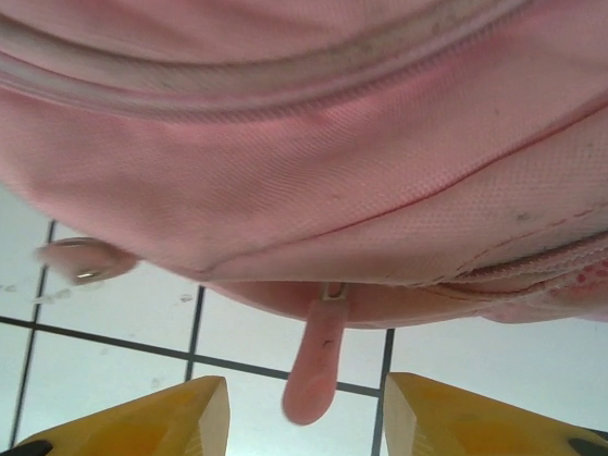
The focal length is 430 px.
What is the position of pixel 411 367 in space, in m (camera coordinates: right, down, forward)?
(0.051, 0.066, 0.203)

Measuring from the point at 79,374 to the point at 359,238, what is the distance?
226 millimetres

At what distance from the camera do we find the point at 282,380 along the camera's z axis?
213 mm

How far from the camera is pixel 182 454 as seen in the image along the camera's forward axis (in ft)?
0.200

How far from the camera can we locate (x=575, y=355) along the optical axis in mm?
191

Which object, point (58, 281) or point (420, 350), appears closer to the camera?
point (420, 350)

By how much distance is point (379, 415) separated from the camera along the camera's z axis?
20.2cm

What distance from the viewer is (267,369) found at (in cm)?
21.5

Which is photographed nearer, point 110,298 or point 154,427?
point 154,427

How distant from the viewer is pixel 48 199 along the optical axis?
2.79 inches

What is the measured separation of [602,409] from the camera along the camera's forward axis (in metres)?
0.186

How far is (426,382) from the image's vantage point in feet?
0.274

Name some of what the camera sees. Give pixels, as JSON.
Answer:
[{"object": "bag", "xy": [308, 180]}]

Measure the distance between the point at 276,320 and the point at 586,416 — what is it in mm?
146

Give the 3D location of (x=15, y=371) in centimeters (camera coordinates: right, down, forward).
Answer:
(-16.7, 8.3, 24.1)

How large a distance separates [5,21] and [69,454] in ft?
0.209

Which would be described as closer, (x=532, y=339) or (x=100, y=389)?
(x=532, y=339)

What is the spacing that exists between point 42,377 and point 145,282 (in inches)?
3.24
